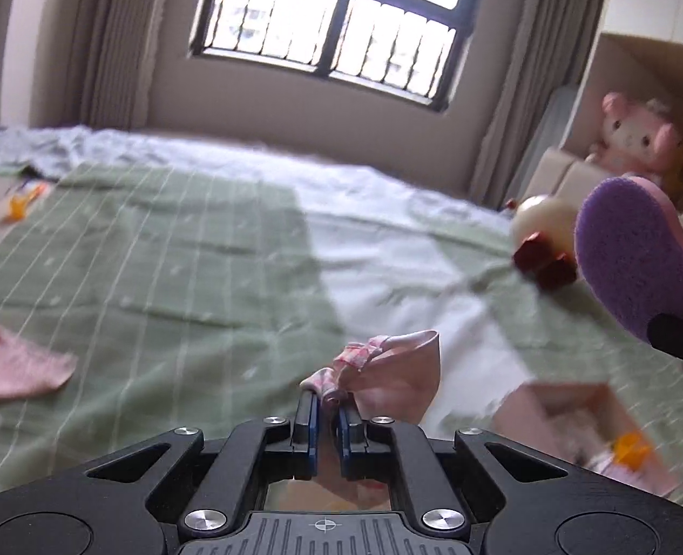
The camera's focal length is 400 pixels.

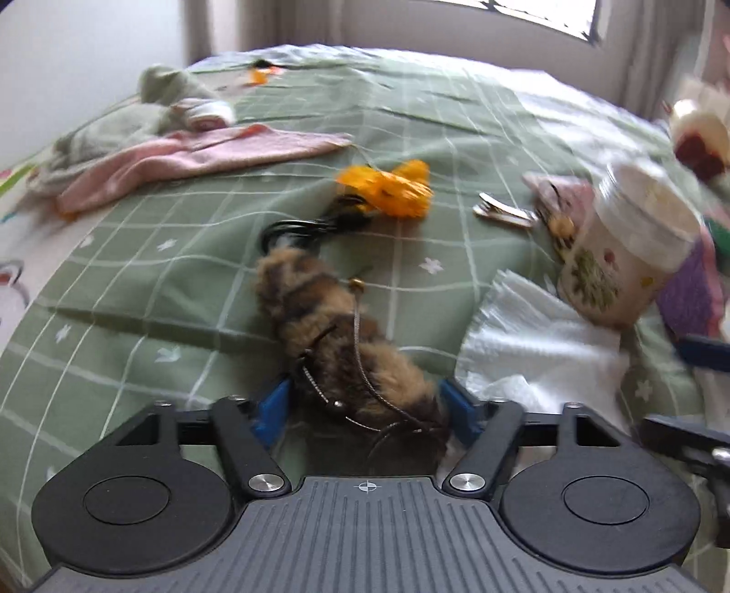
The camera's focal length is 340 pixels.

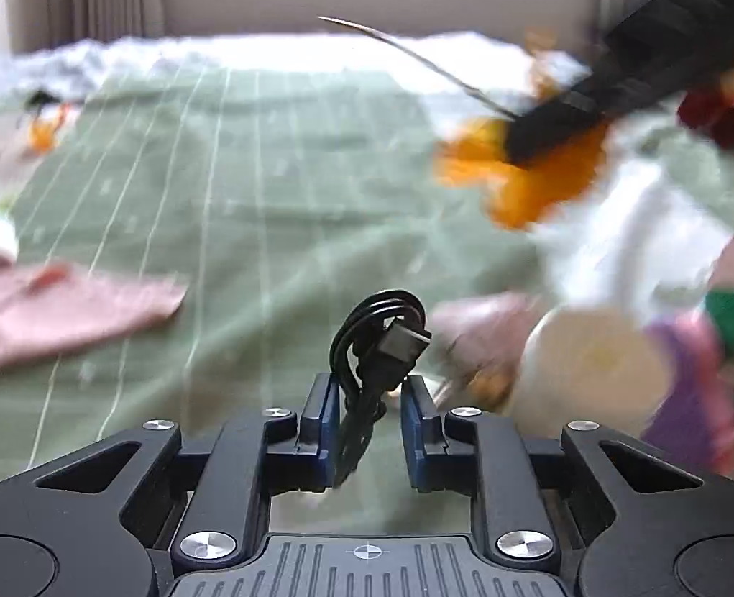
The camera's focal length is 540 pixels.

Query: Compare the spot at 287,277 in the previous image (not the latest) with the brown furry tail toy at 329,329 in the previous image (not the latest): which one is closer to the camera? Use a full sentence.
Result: The brown furry tail toy at 329,329 in the previous image (not the latest) is nearer the lens.
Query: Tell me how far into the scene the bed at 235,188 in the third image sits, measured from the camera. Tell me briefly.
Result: About 52 cm.
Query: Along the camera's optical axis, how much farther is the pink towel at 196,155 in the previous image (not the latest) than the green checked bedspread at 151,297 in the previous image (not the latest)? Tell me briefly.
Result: About 13 cm further away.
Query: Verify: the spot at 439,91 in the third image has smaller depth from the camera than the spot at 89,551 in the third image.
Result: No.
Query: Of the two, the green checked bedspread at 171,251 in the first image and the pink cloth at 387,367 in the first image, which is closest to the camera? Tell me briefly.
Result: It's the pink cloth.
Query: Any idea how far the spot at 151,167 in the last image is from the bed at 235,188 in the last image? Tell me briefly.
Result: About 13 cm, straight-line.
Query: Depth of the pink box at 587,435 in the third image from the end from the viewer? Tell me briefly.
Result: Around 42 cm.
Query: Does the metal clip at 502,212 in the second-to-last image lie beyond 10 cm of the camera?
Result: Yes.
